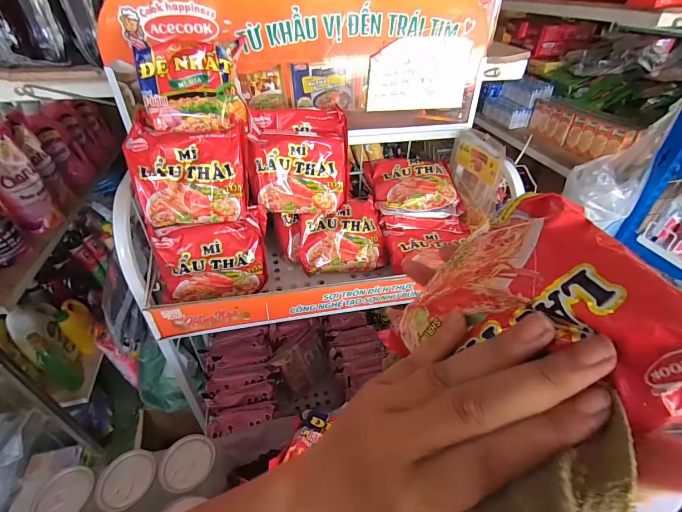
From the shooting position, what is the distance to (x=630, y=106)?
1276 mm

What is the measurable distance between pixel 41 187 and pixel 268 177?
127.5 cm

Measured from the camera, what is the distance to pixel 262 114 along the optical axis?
0.466m

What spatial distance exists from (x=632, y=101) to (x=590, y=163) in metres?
0.467

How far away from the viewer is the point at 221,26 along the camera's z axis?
0.416 meters

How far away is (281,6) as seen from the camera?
1.362ft

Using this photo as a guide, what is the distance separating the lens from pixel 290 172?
0.462 m

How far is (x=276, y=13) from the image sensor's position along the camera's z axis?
0.418 m

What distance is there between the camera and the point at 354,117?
1.684 ft

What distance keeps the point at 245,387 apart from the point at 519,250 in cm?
55.8

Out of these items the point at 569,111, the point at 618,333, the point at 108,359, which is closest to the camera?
the point at 618,333

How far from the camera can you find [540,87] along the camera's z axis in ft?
4.791

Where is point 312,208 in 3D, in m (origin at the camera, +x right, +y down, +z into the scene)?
(-0.039, -0.066, 0.477)

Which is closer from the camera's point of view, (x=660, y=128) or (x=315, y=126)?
(x=315, y=126)

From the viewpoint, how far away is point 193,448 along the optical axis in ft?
1.166

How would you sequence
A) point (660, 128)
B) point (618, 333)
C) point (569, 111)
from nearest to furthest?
1. point (618, 333)
2. point (660, 128)
3. point (569, 111)

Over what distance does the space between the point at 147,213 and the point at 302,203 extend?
0.190 meters

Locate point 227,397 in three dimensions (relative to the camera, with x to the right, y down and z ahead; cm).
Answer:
(-19.3, 24.1, 58.4)

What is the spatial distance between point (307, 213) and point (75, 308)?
4.666ft

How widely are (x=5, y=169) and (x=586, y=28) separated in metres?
2.409

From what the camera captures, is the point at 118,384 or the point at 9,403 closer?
the point at 9,403

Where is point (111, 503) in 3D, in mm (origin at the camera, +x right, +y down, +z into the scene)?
(-215, 232, 321)

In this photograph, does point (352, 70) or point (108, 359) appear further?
point (108, 359)
